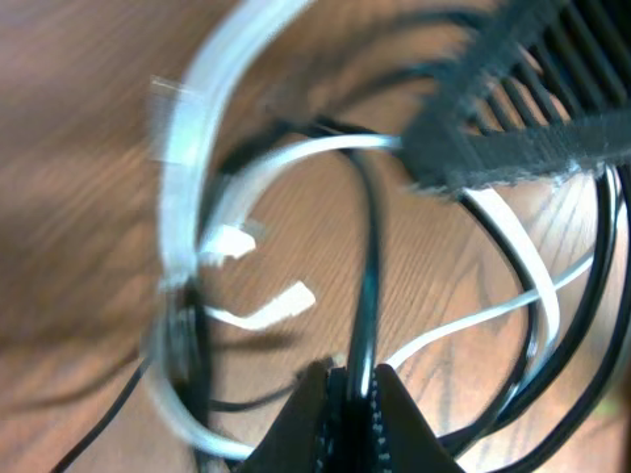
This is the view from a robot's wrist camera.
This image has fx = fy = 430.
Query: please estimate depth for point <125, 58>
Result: Around 12.7 in.
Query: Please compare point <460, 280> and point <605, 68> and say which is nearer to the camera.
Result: Point <605, 68>.
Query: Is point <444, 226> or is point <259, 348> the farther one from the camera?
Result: Point <444, 226>.
